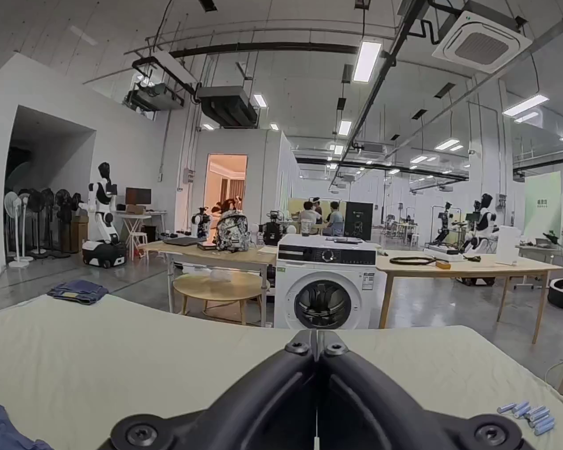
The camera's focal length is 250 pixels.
Tell me how far into the scene the spot at pixel x=132, y=360 sits, measured from the camera.
That's 0.62 meters.

The spot at pixel x=132, y=360 and the spot at pixel x=457, y=129: distance?
~8.75 meters

How far is the spot at pixel x=166, y=176 from the spot at pixel x=479, y=301?
It's about 6.85 meters.

From the camera's point of view, how much farther is the spot at pixel x=360, y=190 than the spot at pixel x=479, y=301?
Approximately 5.41 meters.

